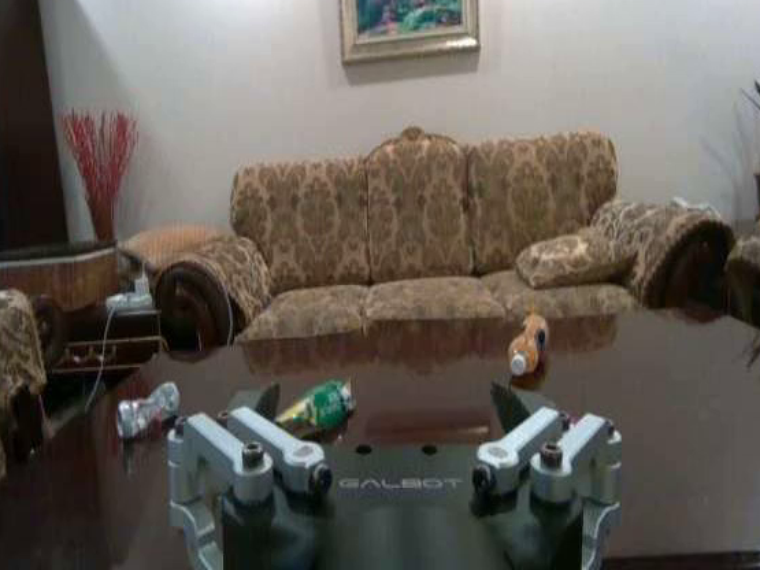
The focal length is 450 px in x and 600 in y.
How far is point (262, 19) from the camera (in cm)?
260.6
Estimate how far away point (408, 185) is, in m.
2.35
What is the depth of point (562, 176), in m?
2.25
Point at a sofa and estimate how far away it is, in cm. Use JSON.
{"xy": [421, 243], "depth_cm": 230.9}
